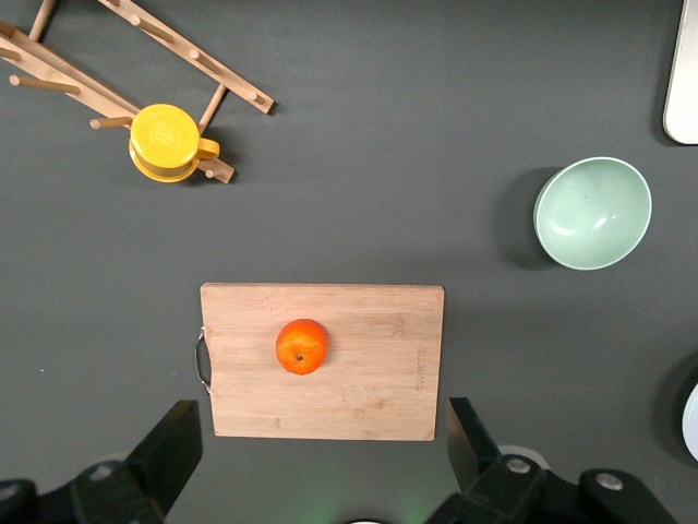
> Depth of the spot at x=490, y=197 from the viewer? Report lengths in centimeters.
Its depth is about 54.6 cm.
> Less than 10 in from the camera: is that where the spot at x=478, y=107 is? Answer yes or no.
No.
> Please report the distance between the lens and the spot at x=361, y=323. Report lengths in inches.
It's roughly 22.9 in from the lens.
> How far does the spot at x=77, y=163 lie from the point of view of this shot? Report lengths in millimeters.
I'd say 549 mm.
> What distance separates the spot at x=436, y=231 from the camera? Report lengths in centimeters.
55.9 cm.
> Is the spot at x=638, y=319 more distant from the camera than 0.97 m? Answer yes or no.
No.
